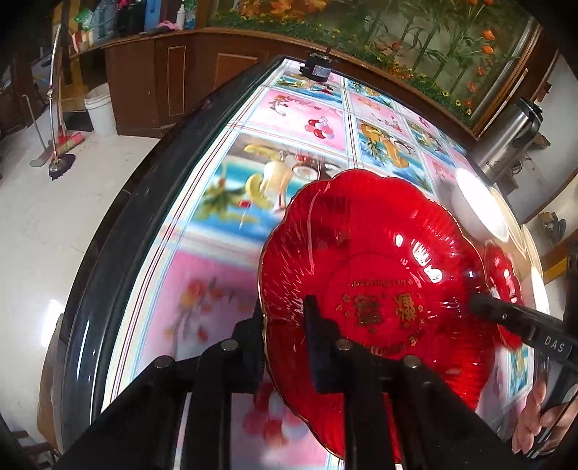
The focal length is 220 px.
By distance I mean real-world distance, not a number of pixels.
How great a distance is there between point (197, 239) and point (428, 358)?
19.8 centimetres

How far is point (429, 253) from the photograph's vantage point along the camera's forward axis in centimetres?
17.2

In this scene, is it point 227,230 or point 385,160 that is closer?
point 227,230

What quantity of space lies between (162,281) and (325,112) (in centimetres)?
31.3

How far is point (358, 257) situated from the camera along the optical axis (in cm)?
16.7

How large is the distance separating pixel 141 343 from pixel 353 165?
26.1cm

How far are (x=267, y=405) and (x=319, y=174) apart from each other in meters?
0.201

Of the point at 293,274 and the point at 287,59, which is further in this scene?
the point at 287,59

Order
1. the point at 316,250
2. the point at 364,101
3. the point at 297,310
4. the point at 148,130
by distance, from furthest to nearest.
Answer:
1. the point at 148,130
2. the point at 364,101
3. the point at 316,250
4. the point at 297,310

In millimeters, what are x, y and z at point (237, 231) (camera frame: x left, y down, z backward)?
(37, -9, -159)

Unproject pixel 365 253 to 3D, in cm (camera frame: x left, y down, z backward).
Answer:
(-6.1, 0.8, -17.0)

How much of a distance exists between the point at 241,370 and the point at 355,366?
0.130 feet

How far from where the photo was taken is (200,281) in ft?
0.440

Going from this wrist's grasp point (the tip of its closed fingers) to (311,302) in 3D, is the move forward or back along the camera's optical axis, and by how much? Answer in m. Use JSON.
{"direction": "back", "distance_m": 0.022}

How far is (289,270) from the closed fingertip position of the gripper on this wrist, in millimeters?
19

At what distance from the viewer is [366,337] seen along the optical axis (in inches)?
5.39

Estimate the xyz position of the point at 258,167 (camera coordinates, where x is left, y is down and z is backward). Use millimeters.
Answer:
(28, -71, -198)

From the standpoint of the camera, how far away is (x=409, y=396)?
49mm

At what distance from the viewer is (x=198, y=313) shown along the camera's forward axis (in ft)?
0.406

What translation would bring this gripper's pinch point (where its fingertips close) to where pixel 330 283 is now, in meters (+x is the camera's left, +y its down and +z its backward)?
(-0.029, -0.007, -0.021)

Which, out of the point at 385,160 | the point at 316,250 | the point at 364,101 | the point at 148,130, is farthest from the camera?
the point at 148,130

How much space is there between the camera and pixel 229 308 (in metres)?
0.131

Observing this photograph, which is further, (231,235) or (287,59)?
(287,59)

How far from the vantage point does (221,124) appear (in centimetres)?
22.0

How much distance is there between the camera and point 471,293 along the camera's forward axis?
14.0cm

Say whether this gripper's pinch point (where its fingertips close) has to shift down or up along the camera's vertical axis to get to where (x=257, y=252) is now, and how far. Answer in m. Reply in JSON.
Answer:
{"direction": "up", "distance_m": 0.029}

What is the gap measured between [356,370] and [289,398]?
4.6 cm
